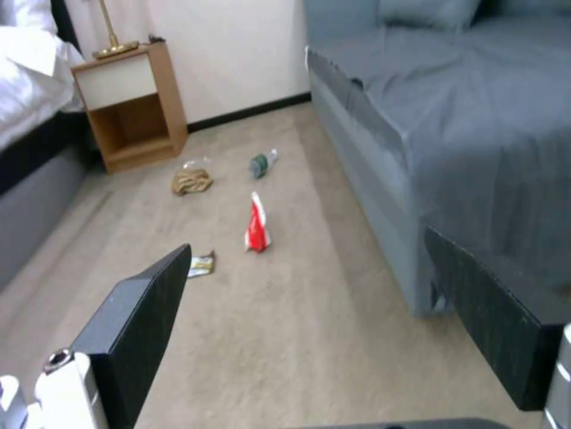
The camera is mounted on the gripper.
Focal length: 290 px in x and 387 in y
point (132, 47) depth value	59.2 in.
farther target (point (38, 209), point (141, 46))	Point (141, 46).
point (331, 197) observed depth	40.0 in.
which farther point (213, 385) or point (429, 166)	Point (213, 385).
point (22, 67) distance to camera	45.9 in.
